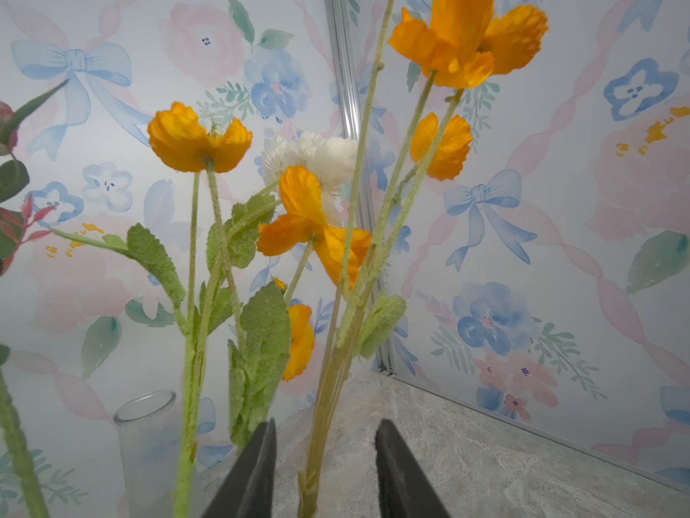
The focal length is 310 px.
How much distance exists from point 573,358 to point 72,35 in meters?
0.916

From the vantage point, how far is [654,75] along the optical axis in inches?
15.55

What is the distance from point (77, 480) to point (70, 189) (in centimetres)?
40.7

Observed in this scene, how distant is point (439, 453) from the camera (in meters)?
0.501

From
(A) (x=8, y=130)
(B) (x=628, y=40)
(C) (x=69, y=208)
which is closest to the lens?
(A) (x=8, y=130)

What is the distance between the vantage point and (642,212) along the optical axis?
42.9cm

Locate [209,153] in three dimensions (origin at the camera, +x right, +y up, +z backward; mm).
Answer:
(-72, 52, -156)

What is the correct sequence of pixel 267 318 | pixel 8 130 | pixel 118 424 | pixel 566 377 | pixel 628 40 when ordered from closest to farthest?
pixel 267 318, pixel 8 130, pixel 118 424, pixel 628 40, pixel 566 377

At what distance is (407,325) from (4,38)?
85.4 cm

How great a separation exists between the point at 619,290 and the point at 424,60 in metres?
0.494

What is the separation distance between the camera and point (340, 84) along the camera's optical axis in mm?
751

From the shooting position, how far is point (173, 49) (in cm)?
52.6

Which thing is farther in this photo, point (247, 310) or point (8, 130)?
point (8, 130)

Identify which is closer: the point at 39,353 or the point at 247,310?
the point at 247,310

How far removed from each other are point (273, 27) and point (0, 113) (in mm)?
621

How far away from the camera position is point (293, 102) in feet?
2.237

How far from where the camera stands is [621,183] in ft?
1.436

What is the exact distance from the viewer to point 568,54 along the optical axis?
449 millimetres

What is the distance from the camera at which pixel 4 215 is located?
0.158 m

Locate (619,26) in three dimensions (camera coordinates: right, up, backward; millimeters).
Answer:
(339, 269, -407)

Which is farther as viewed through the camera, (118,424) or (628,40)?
(628,40)

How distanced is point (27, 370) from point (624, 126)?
861mm

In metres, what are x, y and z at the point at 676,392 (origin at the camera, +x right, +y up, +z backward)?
(0.443, -0.167, -0.443)
